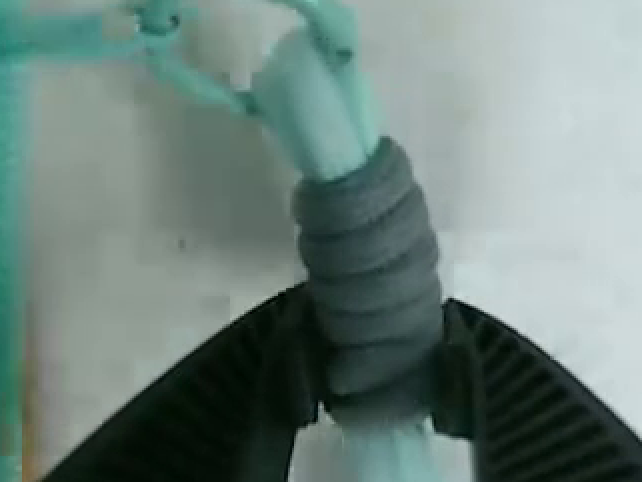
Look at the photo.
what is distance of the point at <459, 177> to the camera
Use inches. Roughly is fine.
I'd estimate 6 inches.

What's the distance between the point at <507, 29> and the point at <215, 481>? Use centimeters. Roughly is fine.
Roughly 9 centimeters in a straight line.

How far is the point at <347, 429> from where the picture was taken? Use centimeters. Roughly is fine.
Roughly 13 centimeters.

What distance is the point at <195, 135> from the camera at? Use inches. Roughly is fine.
About 6 inches from the camera.

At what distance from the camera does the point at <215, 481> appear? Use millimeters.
It's 96 millimeters away.

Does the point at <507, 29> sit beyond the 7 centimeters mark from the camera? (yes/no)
yes

